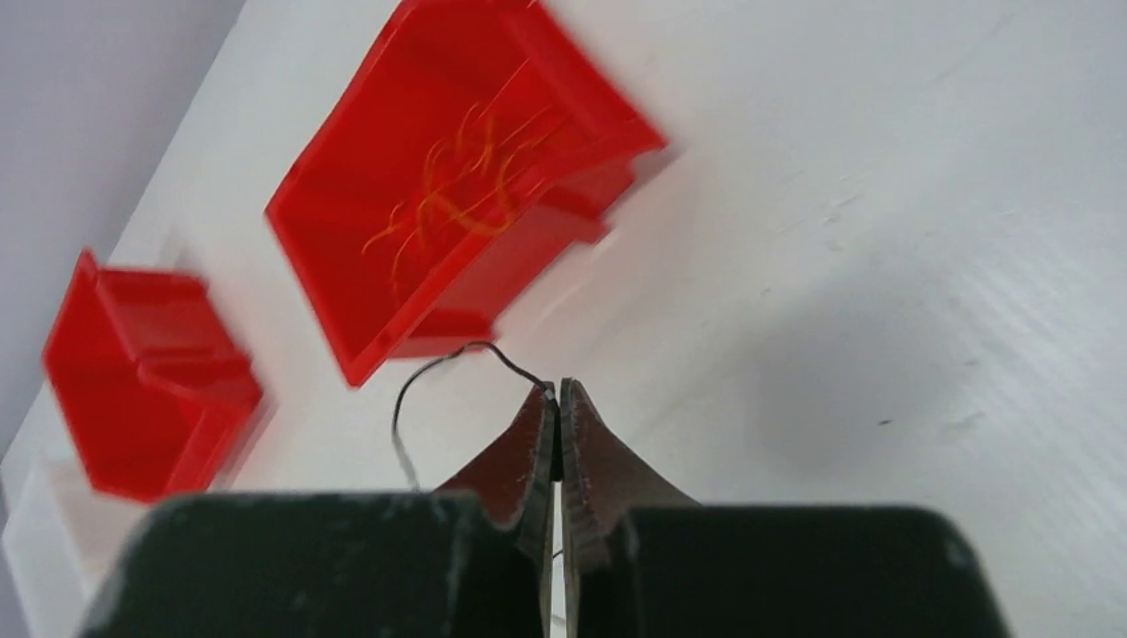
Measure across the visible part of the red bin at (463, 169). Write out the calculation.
Actual size ~ 18.1 cm
Edge pixels: (309, 298), (578, 49)
Size in pixels = sqrt((578 - 309)**2 + (298 - 49)**2) = 367 px
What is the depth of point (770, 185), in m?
0.250
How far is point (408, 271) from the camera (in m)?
0.335
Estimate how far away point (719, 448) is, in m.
0.261
